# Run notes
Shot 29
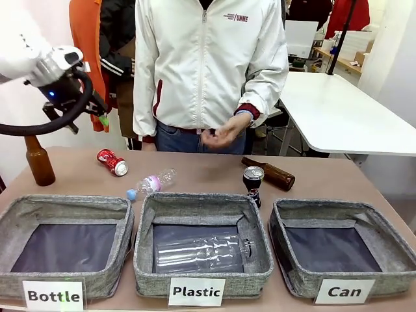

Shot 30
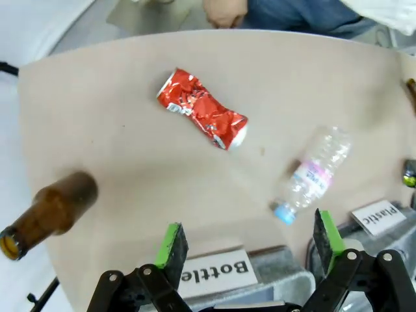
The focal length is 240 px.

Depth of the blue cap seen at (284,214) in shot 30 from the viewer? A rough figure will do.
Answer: 334 millimetres.
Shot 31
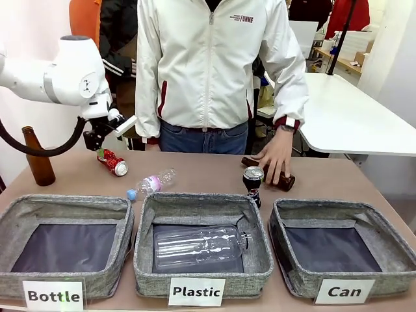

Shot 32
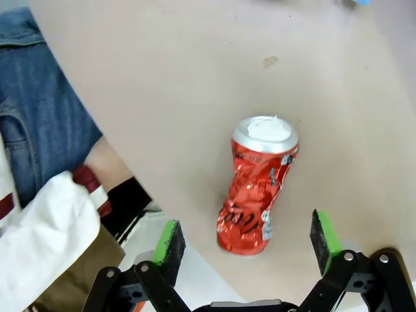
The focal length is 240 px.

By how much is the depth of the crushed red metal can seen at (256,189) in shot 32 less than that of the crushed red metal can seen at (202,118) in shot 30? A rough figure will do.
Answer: 117 millimetres.
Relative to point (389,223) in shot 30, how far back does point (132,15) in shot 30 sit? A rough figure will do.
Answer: 750 millimetres.
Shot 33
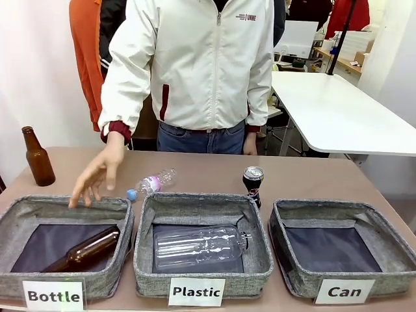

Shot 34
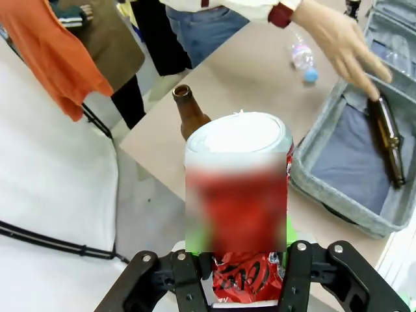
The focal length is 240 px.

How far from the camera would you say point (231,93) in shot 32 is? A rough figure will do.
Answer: 196 millimetres.
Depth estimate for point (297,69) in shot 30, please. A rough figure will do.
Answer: 353 millimetres.
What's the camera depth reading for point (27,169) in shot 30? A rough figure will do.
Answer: 297 millimetres.
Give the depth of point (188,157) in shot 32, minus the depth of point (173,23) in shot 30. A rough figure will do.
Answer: -906 millimetres.
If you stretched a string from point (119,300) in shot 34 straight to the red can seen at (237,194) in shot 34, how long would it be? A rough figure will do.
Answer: 68 millimetres.
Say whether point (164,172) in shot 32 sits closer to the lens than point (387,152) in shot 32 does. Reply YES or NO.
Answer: NO.
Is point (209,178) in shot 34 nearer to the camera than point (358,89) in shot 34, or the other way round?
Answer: Point (209,178) in shot 34.
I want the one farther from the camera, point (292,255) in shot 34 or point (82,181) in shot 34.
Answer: Point (82,181) in shot 34.
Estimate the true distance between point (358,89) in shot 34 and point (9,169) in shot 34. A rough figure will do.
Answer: 1209 millimetres.
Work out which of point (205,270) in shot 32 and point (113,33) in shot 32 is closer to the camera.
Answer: Point (113,33) in shot 32.
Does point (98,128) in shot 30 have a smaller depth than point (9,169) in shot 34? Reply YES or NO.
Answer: YES.
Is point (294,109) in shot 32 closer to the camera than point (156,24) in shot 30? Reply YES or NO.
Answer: YES.
